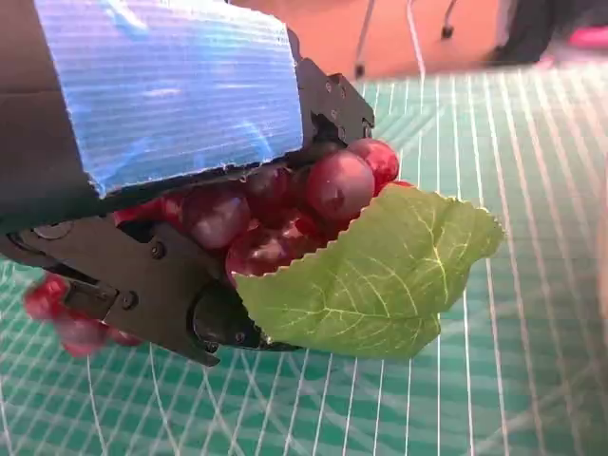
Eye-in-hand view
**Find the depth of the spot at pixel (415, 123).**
25.6 cm.

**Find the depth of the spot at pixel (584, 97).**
23.8 cm.

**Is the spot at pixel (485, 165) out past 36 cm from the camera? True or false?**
False.

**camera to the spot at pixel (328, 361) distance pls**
15.2 cm.

